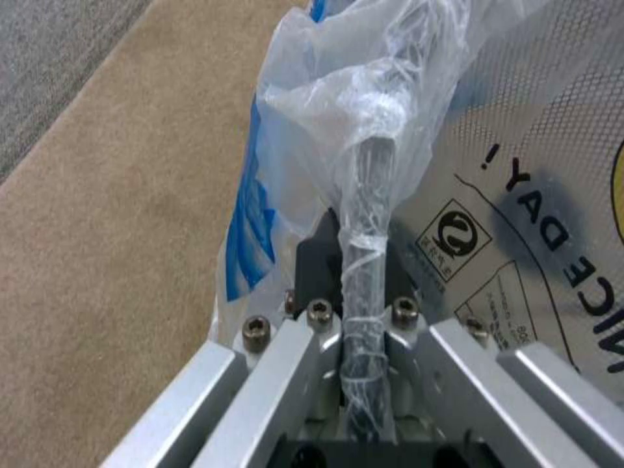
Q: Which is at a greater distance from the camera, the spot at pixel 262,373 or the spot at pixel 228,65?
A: spot at pixel 228,65
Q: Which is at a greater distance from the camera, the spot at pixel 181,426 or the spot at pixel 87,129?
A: spot at pixel 87,129
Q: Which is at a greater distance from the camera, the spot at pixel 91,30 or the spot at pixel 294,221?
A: spot at pixel 91,30
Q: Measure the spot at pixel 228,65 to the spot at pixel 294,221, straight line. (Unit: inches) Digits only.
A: 15.9
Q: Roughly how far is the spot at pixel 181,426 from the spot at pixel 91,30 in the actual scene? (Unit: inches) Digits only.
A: 23.5
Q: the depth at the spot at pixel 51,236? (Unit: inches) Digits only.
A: 15.3
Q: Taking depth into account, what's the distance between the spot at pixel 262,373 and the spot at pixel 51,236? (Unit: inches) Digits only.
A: 17.5
